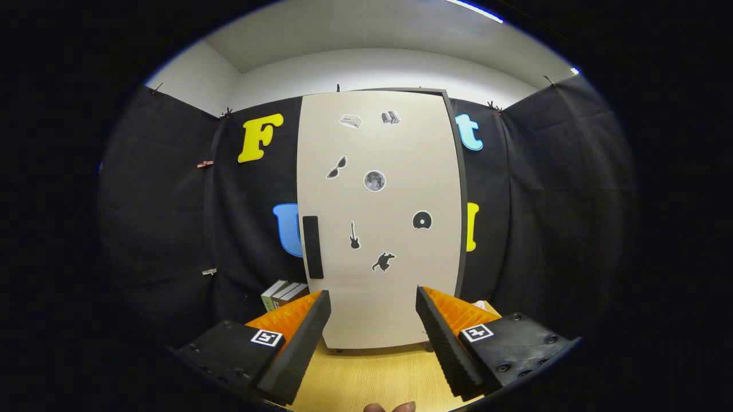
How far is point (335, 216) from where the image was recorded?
377 millimetres

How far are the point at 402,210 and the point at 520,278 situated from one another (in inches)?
44.20

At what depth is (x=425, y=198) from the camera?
1.274ft

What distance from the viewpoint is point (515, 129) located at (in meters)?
0.822

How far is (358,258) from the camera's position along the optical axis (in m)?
0.387

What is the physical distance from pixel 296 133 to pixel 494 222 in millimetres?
1295

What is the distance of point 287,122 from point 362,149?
774 millimetres

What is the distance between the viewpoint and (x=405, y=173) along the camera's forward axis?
1.254 ft

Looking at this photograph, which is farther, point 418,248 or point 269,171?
point 269,171

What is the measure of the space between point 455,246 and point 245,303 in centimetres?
125.1

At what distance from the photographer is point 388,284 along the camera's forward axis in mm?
396

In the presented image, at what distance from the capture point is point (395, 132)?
1.226ft

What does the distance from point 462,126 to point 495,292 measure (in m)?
1.322

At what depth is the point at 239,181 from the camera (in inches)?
33.56

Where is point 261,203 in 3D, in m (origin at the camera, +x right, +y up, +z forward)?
(-0.574, 0.057, 0.871)

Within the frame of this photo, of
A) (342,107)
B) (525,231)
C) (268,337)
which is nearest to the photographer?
(268,337)

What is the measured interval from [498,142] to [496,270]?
3.216 ft

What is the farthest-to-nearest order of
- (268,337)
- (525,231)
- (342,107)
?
(525,231) → (342,107) → (268,337)

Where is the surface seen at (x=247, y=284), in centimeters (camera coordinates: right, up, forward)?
(-73.5, -48.1, 86.3)

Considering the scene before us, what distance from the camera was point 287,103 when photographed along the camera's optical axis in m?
0.841

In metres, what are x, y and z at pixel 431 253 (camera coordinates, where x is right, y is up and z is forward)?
(0.136, -0.104, 0.397)

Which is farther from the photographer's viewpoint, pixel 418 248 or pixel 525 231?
pixel 525 231

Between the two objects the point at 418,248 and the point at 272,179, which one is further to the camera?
the point at 272,179
